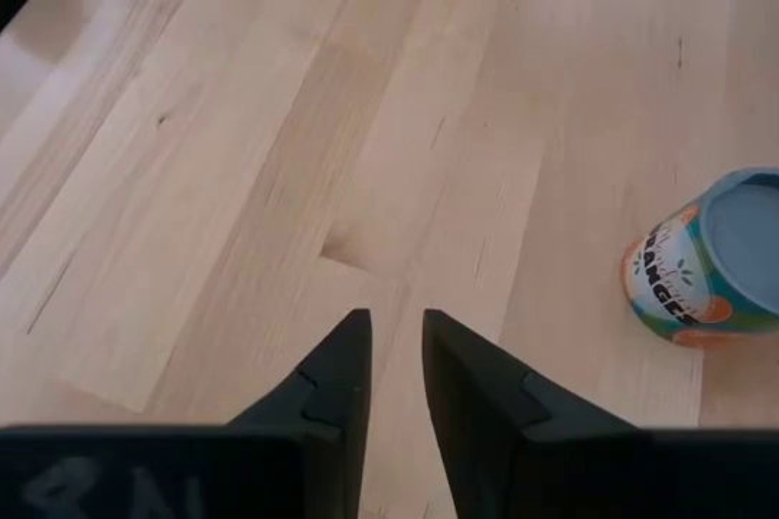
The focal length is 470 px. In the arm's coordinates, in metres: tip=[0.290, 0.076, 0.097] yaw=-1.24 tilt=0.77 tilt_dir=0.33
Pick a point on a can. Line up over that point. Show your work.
Can: pixel (720, 267)
Going straight down, the gripper lands at: (378, 400)
Gap right in the picture: about 0.126 m
Gap up in the picture: about 0.041 m
Picture right, in the arm's axes = (cos(yaw), sin(yaw)) = (cos(-1.24), sin(-1.24)) = (0.325, -0.946)
Picture up, in the arm's axes = (-sin(yaw), cos(yaw)) = (0.946, 0.325)
Move = gap right * picture right + gap up * picture up = 0.126 * (0.325, -0.946) + 0.041 * (0.946, 0.325) = (0.080, -0.106) m
Goal = tip + move = (0.290, 0.076) + (0.080, -0.106) = (0.370, -0.030) m
Distance to move = sqrt(0.080^2 + (-0.106)^2) = 0.133 m
Lined up already (within 0.02 m)? 0.133 >= 0.02, so no
